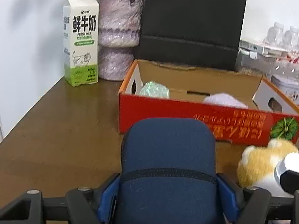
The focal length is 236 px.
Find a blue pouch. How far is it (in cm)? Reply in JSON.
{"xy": [169, 161], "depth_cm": 14.0}
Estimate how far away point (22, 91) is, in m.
0.712
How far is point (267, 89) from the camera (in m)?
0.532
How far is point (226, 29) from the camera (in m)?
0.557
